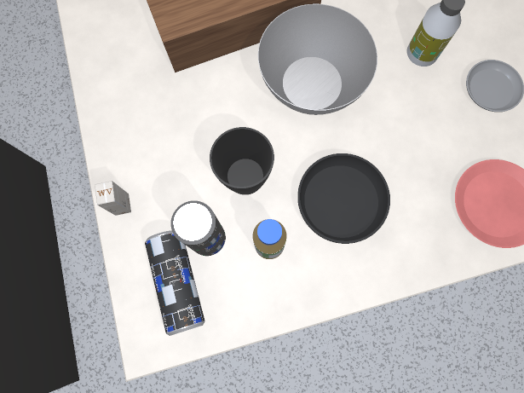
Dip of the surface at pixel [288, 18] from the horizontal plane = 77 deg
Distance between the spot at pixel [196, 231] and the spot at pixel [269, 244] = 8.9 cm
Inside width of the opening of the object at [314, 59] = 16.9 cm
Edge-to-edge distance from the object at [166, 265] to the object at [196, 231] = 0.4 cm
